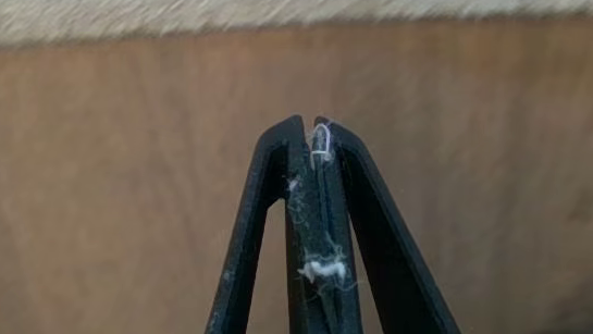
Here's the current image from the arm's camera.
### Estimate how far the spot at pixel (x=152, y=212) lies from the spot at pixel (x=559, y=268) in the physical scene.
30.0 centimetres

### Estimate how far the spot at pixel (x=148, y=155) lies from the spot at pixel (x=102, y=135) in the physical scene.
3.1 centimetres

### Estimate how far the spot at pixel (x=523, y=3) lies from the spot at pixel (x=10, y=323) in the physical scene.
41.0 centimetres

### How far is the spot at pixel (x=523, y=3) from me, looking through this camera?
39.9 centimetres

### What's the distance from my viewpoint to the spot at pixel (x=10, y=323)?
50.8 centimetres

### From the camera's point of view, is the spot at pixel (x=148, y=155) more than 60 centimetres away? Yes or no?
no

